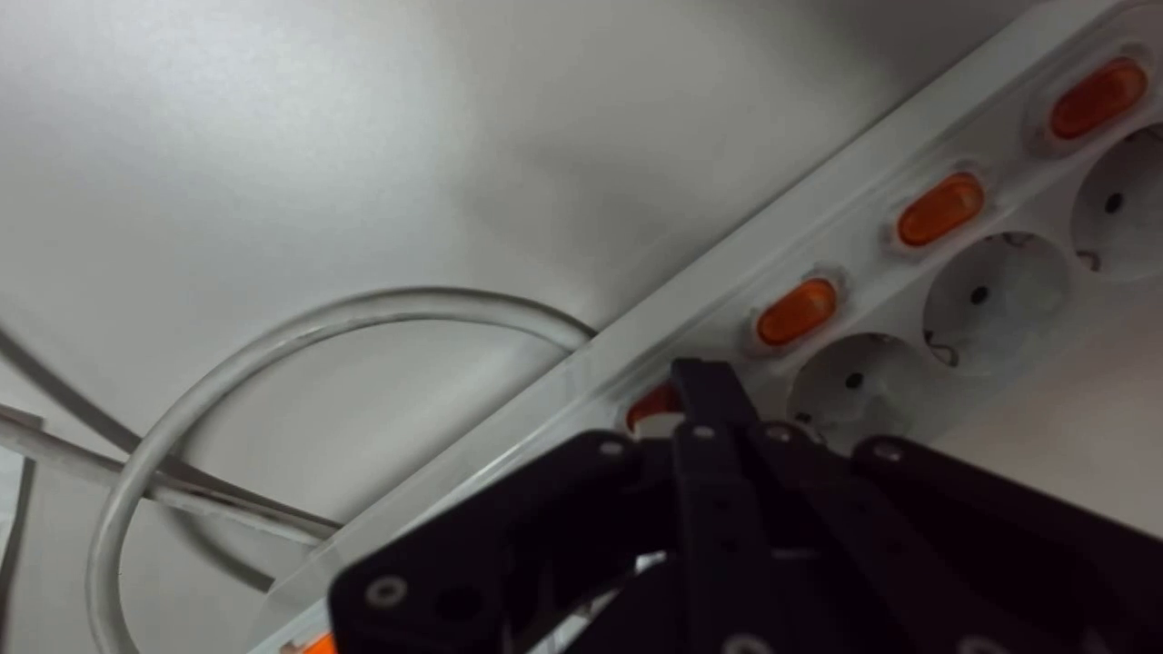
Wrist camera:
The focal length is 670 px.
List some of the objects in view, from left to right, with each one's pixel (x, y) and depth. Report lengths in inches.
1. white cable: [45, 449], 8.0 in
2. white cable: [379, 308], 8.0 in
3. white power strip: [1050, 116], 6.2 in

